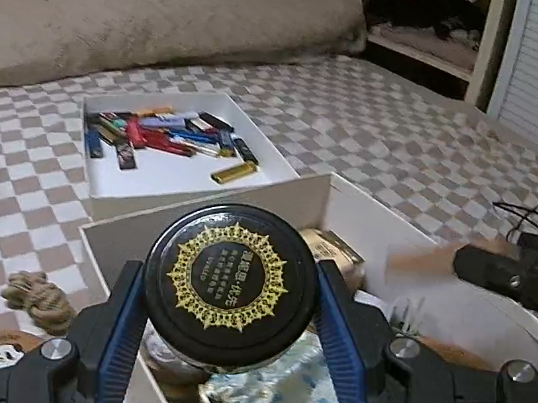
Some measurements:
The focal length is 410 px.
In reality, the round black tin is 4.5 cm wide.
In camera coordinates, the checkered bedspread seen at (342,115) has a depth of 86.3 cm.
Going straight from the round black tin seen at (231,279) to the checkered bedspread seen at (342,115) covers 81.6 cm.
